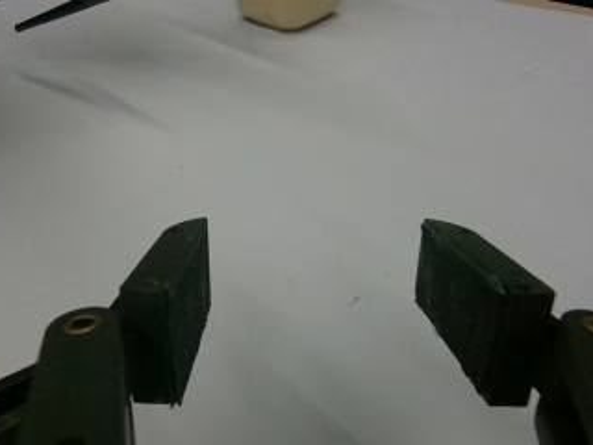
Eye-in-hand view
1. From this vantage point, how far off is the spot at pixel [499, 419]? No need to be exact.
about 5 in
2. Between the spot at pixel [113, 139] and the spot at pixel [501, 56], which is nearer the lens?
the spot at pixel [113, 139]
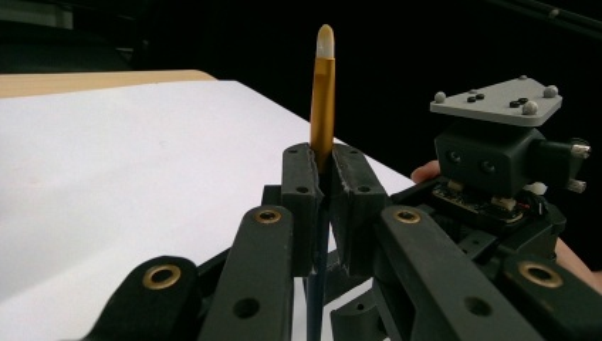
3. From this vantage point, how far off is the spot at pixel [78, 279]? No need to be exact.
about 8 in
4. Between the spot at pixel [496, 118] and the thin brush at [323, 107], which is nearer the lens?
the thin brush at [323, 107]
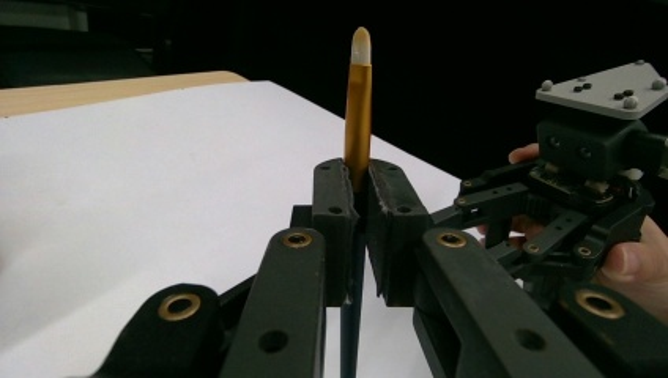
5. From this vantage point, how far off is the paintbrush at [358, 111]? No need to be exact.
about 4 in
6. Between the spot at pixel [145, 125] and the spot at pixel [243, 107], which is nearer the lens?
the spot at pixel [145, 125]
